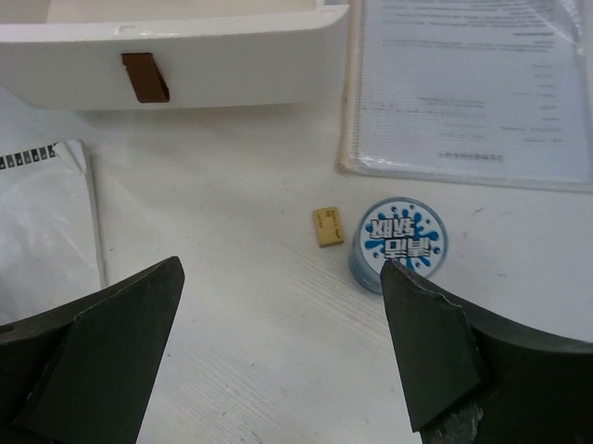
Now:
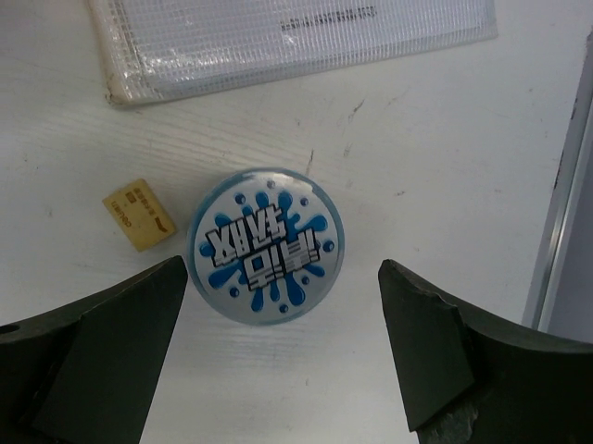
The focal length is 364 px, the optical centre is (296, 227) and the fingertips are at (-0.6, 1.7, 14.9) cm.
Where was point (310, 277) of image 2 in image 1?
[421, 264]
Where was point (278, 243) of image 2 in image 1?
[407, 238]
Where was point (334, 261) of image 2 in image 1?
[438, 261]
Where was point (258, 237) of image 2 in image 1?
[397, 231]
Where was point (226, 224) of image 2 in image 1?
[383, 219]
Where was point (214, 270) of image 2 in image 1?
[369, 239]
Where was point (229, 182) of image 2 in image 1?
[390, 199]
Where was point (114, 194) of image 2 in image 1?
[320, 209]
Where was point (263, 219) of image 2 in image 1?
[403, 223]
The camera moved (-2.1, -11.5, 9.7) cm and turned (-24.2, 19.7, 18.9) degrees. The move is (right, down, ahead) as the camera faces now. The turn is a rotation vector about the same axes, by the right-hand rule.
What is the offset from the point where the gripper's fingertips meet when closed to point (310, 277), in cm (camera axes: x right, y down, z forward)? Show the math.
Match in image 1: (421, 264)
Lens distortion: small
Without the rotation = (421, 264) rotated by (24.2, -19.7, -18.9) degrees = (274, 86)
Disparity in y = 86 - 277 = -191 px
Pixels from centre = 86 - 227 = -141 px
Depth = (focal length * move down - pixels from centre * move ahead) / disparity = (364 * (-11.5) - (-141) * 9.7) / (-191) = (-4186 - (-1367.7)) / (-191) = -2818.3 / (-191) = 14.8 cm
Right of the camera = (x - centre x) * depth / focal length = (310 - 296) * 14.8 / 364 = 0.6 cm
Down from the camera = (y - centre y) * depth / focal length = (277 - 227) * 14.8 / 364 = 2.0 cm
From the fingertips = (right, down, depth) - fingertips = (0.6, 2.0, 14.8) - (-0.6, 1.7, 14.9) = (1.2, 0.3, -0.1) cm
Between the fingers? yes
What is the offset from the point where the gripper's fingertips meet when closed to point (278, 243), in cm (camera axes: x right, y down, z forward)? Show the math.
Match in image 1: (407, 238)
Lens distortion: small
Without the rotation = (407, 238) rotated by (24.2, -19.7, -18.9) degrees = (254, 62)
Disparity in y = 62 - 243 = -181 px
Pixels from centre = 62 - 227 = -165 px
Depth = (focal length * move down - pixels from centre * move ahead) / disparity = (364 * (-11.5) - (-165) * 9.7) / (-181) = (-4186 - (-1600.5)) / (-181) = -2585.5 / (-181) = 14.3 cm
Right of the camera = (x - centre x) * depth / focal length = (278 - 296) * 14.3 / 364 = -0.7 cm
Down from the camera = (y - centre y) * depth / focal length = (243 - 227) * 14.3 / 364 = 0.6 cm
From the fingertips = (right, down, depth) - fingertips = (-0.7, 0.6, 14.3) - (-0.6, 1.7, 14.9) = (-0.1, -1.1, -0.6) cm
Between the fingers? maybe
